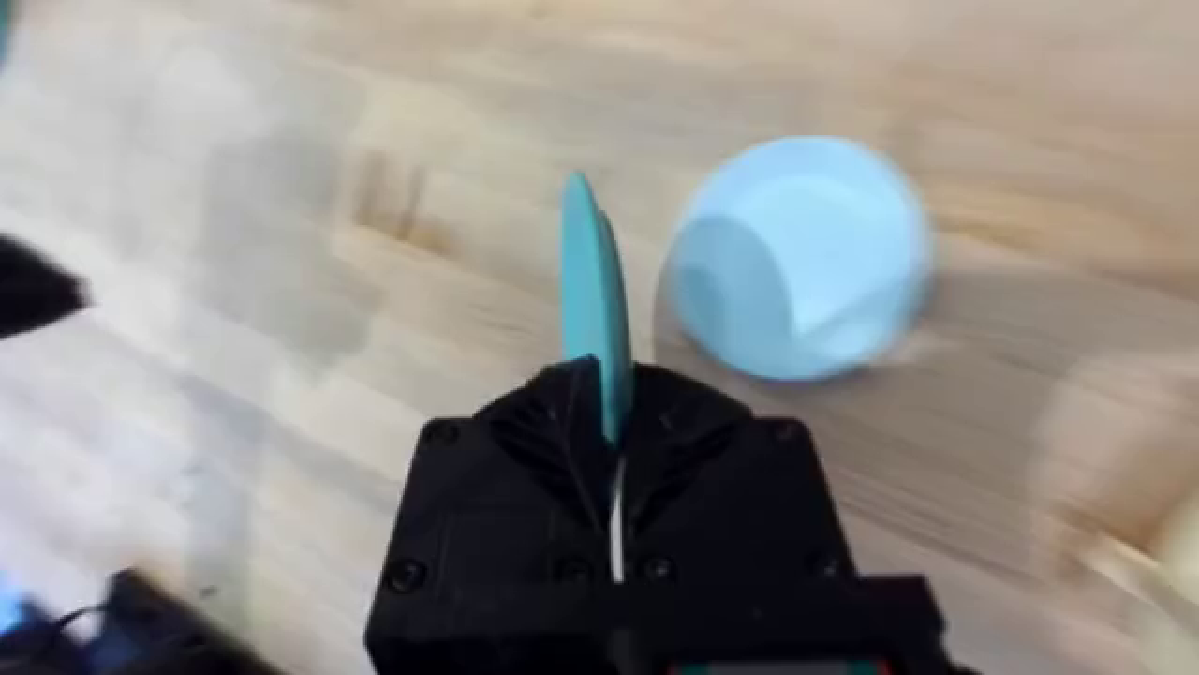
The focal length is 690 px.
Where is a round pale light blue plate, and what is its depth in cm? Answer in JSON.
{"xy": [802, 261], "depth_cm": 32.4}
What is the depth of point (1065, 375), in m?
0.291
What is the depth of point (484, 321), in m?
0.392
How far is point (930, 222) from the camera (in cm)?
30.8
